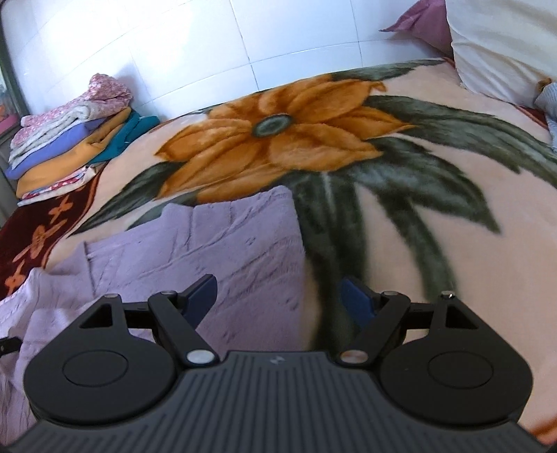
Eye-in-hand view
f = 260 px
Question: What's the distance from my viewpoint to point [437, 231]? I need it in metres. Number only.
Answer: 0.170

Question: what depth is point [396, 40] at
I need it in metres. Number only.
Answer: 0.587

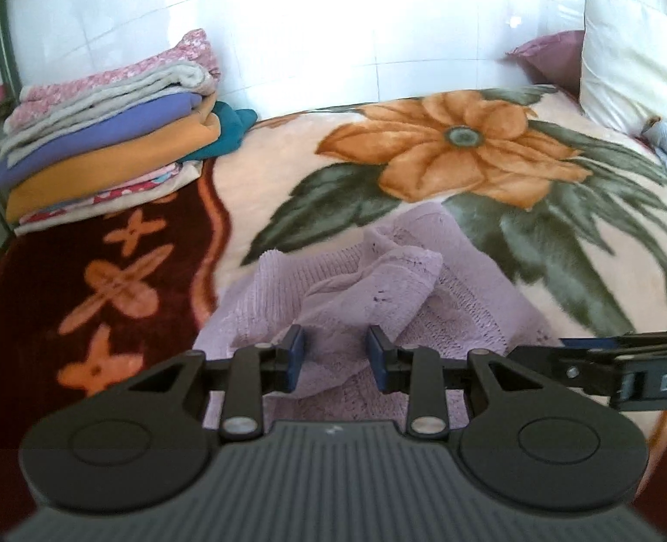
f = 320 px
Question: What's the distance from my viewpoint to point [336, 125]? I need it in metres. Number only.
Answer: 0.535

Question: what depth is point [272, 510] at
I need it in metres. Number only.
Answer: 0.040

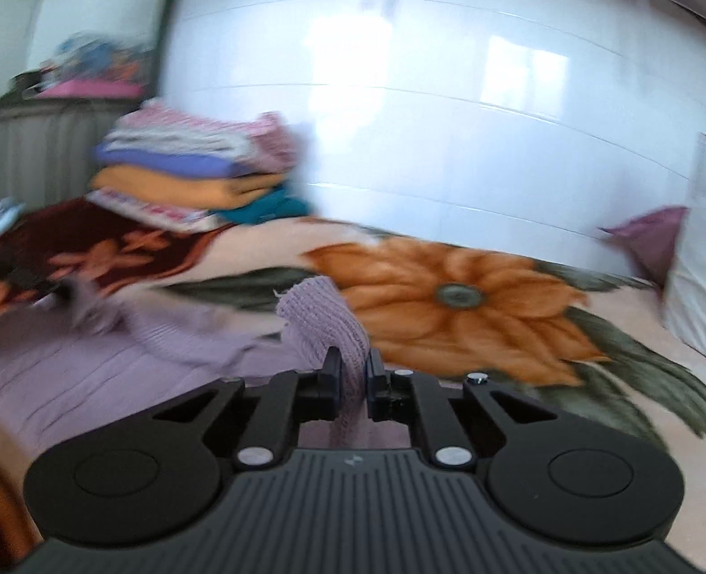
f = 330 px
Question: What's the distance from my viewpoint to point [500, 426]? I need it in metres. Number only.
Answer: 0.064

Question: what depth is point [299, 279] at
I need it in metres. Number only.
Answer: 0.499

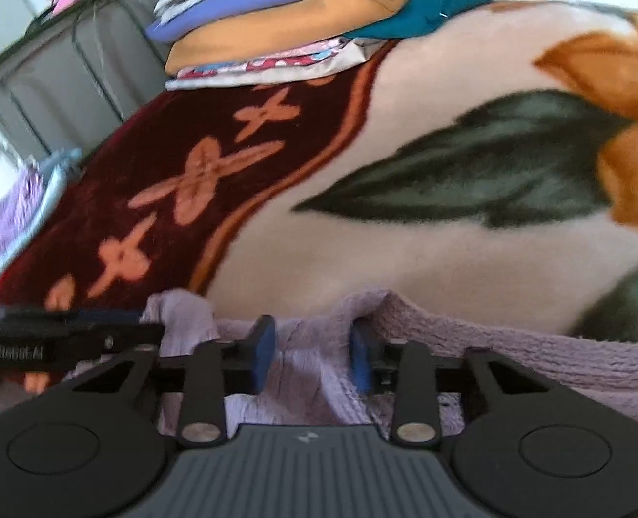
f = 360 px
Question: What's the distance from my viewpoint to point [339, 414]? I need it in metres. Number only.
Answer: 0.117

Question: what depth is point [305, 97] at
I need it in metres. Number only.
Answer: 0.393

